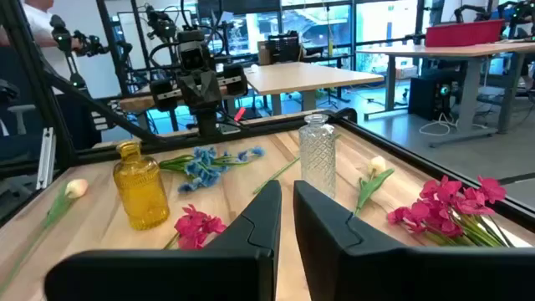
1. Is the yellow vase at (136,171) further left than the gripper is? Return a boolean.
True
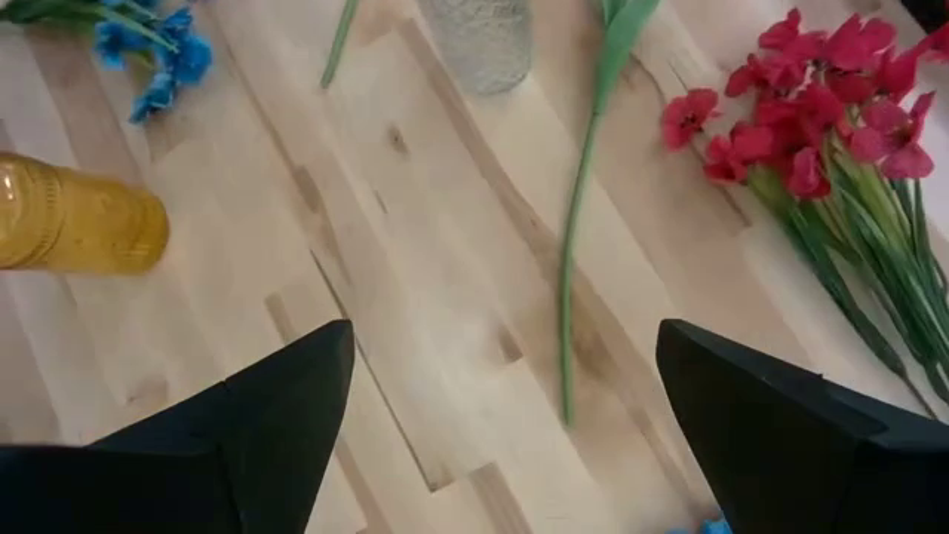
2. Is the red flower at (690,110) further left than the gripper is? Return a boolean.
False
